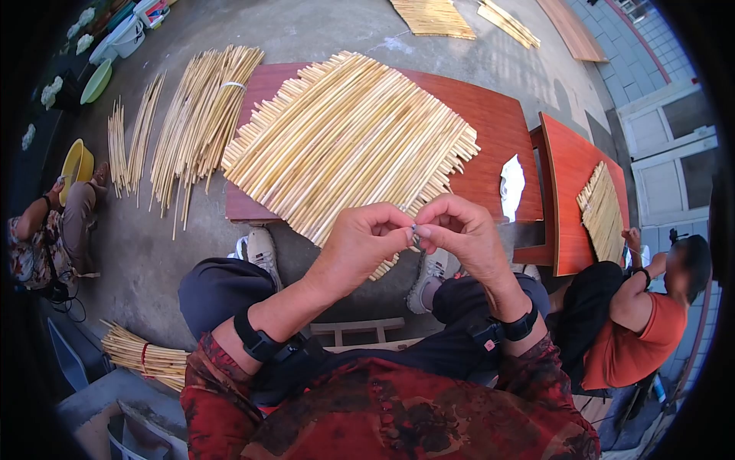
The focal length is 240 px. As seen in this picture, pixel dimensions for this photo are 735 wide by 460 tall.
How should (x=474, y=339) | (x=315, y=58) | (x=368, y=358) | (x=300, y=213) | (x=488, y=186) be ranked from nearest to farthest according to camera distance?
1. (x=474, y=339)
2. (x=368, y=358)
3. (x=300, y=213)
4. (x=488, y=186)
5. (x=315, y=58)

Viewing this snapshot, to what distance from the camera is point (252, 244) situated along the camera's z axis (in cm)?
62.1

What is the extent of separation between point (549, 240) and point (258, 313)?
2.653 ft

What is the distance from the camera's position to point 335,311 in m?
0.685

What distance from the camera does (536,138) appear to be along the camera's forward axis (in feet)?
2.096

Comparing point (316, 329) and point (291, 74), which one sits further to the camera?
point (316, 329)

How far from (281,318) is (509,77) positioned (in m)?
1.362

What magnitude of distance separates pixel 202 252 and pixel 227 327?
23.06 inches

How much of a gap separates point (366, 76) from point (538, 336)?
26.32 inches

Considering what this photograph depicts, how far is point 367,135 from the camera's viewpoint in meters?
0.514

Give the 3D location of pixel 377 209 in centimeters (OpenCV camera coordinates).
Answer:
(0.9, -1.8, 22.8)

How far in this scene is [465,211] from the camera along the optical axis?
223mm

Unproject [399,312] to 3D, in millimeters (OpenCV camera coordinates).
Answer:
(98, 264, 704)

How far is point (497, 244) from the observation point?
0.717ft

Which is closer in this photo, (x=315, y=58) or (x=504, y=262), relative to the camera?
(x=504, y=262)

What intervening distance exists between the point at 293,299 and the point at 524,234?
3.072 ft

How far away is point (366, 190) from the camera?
0.505 m

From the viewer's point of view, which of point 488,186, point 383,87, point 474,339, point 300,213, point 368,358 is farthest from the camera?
point 488,186

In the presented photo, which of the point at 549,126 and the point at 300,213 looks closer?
the point at 300,213

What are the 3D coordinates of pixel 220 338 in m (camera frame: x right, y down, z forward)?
(-0.160, 0.119, 0.198)

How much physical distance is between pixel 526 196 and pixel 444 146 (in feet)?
1.060

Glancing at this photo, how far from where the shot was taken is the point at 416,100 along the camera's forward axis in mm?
539

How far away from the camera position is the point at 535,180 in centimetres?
61.2
